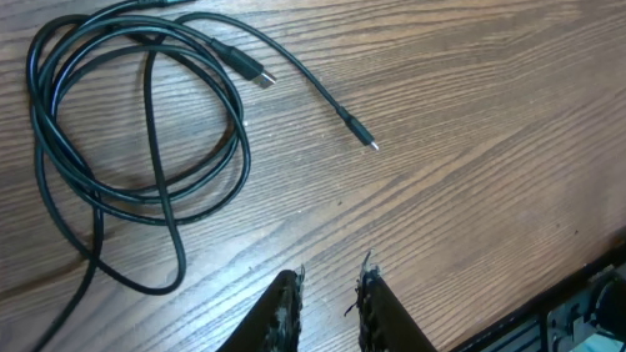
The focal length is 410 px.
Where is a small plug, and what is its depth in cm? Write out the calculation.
Pixel: (244, 65)
Edge pixels: (211, 41), (271, 84)
Size in the image = sqrt((271 - 211)**2 + (84 - 41)**2) = 74 px
Real size ~ 4.8 cm
Depth = focal length * real size / size in the image = 410 * 4.8 / 74 = 26.6 cm
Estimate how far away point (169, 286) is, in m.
0.277
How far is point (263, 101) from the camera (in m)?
0.286
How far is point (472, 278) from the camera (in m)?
0.409
